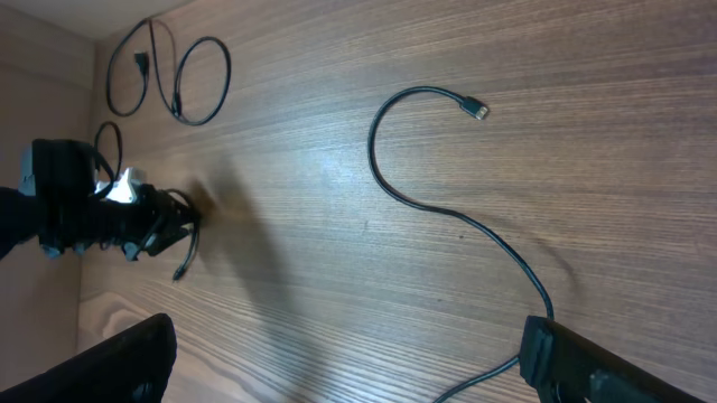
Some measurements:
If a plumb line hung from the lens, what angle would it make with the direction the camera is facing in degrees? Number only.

30

